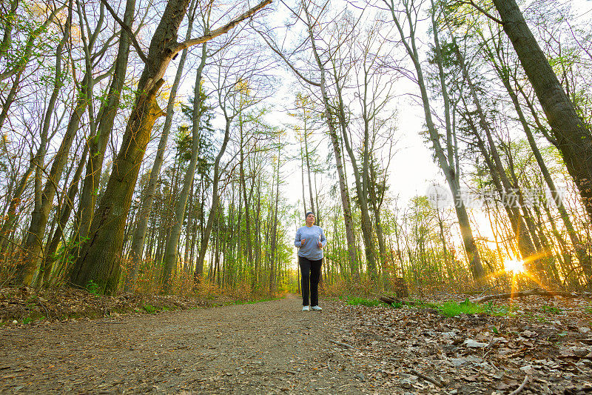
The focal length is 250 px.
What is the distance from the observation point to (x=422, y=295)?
6145mm

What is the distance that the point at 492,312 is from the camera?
326 centimetres

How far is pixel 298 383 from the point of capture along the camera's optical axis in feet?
5.23

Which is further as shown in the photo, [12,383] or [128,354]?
[128,354]

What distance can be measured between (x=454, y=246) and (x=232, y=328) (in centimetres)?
992

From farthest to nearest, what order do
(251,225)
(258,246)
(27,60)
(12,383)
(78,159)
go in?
1. (251,225)
2. (258,246)
3. (78,159)
4. (27,60)
5. (12,383)

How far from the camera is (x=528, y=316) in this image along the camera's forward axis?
3.01m

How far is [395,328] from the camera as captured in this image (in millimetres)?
3154

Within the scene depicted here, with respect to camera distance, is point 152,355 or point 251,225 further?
point 251,225

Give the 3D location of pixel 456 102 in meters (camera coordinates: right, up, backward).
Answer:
(8.51, 5.01, -13.08)

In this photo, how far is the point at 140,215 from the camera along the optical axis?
7520 mm

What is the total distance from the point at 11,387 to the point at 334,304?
6.98 m

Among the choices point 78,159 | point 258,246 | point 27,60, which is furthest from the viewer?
point 258,246

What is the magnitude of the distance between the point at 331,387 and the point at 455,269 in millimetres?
10221

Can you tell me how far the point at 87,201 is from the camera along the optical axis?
185 inches

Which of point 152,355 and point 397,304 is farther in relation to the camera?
point 397,304

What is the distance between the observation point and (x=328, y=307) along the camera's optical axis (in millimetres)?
6242

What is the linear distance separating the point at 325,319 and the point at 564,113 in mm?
4909

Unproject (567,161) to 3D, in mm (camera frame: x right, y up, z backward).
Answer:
(4201, 560, -3822)

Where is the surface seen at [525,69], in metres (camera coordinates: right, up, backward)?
(3.84, 2.15, -4.15)

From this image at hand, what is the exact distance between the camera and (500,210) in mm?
11000

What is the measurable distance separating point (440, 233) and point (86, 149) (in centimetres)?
2076

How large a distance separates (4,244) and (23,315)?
11.4 feet
